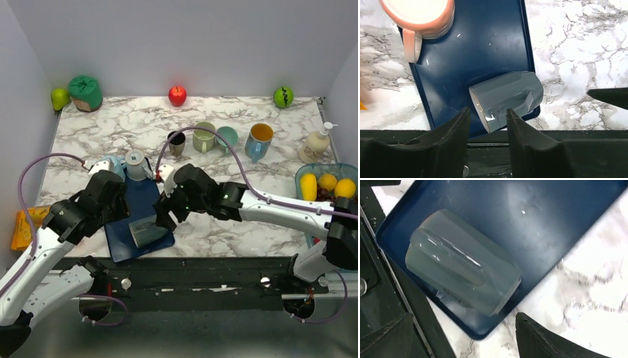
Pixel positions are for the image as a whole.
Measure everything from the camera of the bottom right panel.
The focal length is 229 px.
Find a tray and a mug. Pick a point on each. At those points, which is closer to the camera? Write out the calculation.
Tray: at (547, 212), depth ≈ 27.6 cm
Mug: at (460, 269), depth ≈ 21.5 cm
Comparison: 21.5 < 27.6
Closer: mug
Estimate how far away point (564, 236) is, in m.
0.270
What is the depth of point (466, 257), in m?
0.219
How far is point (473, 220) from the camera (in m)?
0.299
